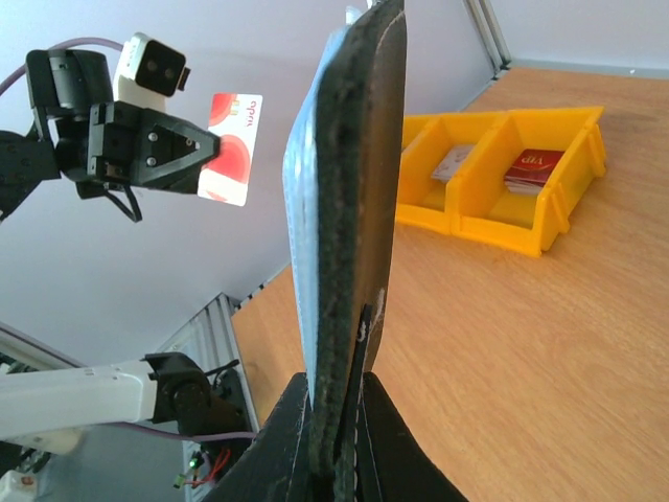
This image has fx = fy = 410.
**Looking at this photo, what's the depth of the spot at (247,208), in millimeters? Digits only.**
768

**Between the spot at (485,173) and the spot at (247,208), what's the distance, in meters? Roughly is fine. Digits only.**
0.43

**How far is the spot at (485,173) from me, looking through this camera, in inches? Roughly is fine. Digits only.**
21

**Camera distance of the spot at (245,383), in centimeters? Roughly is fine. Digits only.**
62

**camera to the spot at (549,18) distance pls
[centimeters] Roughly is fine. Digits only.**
65

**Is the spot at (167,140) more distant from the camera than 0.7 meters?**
no

